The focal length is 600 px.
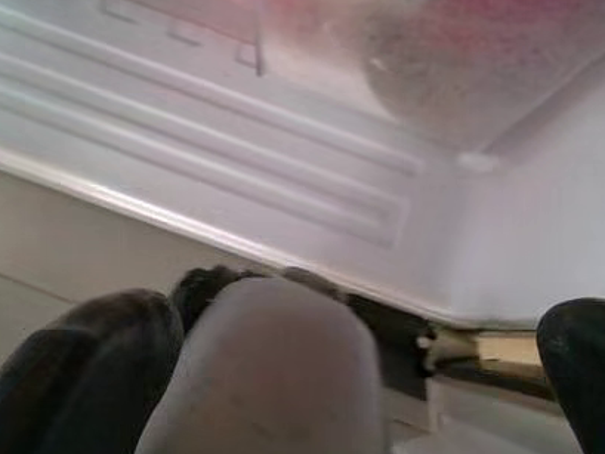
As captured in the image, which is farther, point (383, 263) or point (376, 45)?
point (383, 263)

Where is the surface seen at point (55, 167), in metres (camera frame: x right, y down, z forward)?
(-0.184, -0.043, 0.449)

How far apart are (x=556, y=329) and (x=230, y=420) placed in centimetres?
5.7

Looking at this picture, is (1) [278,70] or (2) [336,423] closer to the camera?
(2) [336,423]

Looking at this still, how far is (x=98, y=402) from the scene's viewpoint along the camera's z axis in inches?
2.84

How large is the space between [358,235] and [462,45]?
0.535 ft

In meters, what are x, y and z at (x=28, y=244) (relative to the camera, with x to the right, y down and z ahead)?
(-0.241, 0.016, 0.527)

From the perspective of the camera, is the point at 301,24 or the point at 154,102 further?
the point at 154,102

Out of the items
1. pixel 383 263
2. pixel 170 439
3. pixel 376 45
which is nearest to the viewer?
pixel 170 439

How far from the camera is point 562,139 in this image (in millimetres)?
338

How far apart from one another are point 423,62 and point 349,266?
15.4 centimetres

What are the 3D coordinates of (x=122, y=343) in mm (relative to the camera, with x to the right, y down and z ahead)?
(-24, 16, 80)

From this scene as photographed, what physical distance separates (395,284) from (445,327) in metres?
0.052

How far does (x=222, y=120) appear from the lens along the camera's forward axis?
17.41 inches

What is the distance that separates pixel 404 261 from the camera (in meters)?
0.430

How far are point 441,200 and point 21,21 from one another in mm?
338

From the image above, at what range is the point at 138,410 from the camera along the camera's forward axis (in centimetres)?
8.8

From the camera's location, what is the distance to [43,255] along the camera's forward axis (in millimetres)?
525

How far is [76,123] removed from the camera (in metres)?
0.446

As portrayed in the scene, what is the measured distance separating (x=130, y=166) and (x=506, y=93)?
26.4 cm

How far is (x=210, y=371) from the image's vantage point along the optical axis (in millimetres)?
113

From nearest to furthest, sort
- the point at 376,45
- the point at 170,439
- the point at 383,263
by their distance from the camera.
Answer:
the point at 170,439 < the point at 376,45 < the point at 383,263

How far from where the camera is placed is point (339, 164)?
0.438 metres
